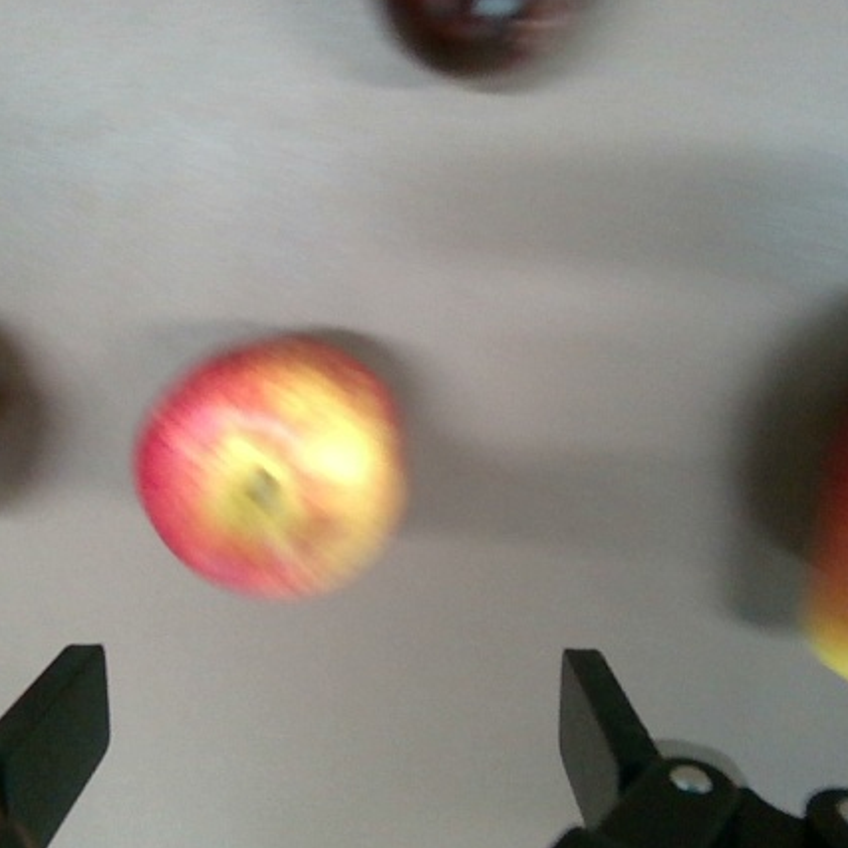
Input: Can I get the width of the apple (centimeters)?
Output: 7.3 centimetres.
